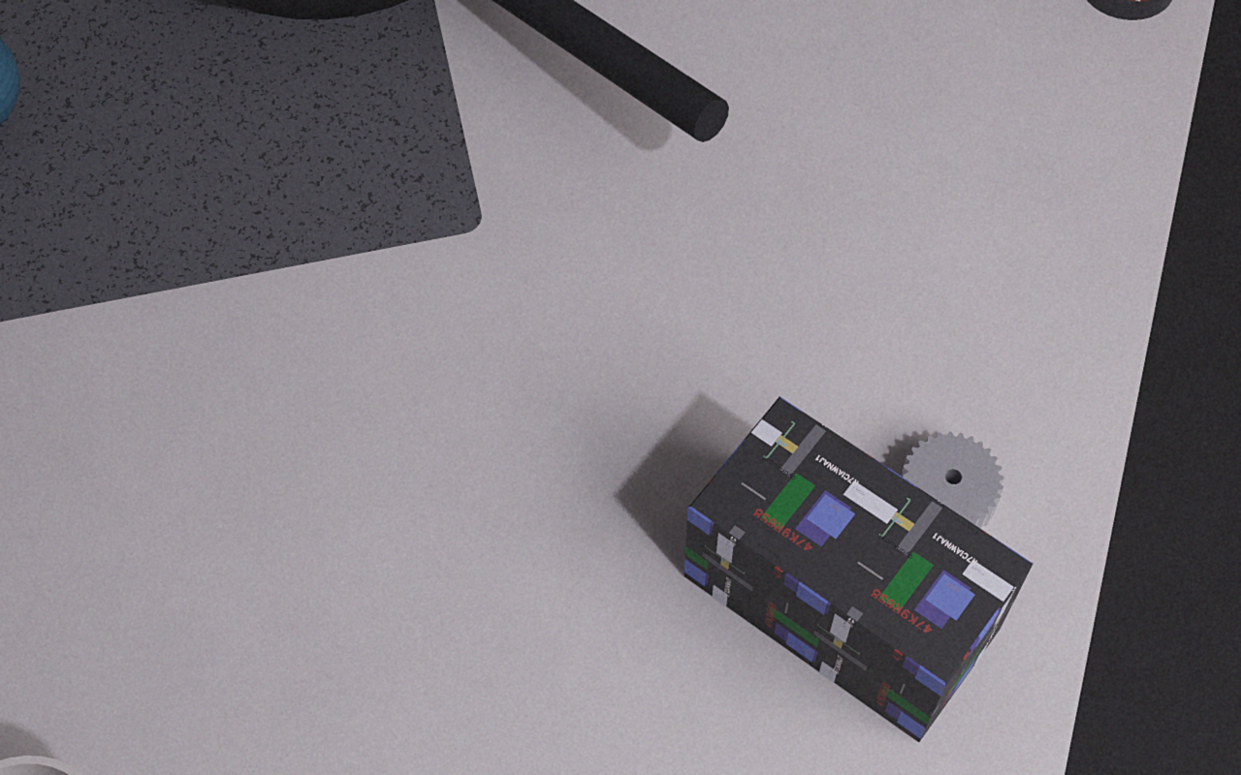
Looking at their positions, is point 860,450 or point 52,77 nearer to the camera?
point 860,450

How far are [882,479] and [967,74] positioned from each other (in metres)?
0.275

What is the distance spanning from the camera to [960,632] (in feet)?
2.302

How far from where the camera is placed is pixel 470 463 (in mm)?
819

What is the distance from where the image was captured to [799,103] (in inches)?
35.79

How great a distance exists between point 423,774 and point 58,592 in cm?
18.0

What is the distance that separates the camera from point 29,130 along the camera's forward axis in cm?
90.5

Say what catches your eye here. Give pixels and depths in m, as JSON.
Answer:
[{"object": "gear", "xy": [957, 475], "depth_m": 0.796}]

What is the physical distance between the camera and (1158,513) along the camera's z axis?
1.633m

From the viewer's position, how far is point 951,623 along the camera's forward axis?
703 millimetres

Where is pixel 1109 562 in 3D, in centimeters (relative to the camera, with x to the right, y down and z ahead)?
(42.9, 15.3, 161.3)

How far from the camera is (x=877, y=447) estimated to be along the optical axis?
821mm

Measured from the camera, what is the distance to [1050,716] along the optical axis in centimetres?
76.3

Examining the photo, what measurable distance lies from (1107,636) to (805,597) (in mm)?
939

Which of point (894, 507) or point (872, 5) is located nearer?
point (894, 507)

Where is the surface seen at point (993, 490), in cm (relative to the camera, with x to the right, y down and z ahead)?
(16.0, 4.4, 78.8)

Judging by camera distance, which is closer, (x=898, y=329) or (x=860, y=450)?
(x=860, y=450)
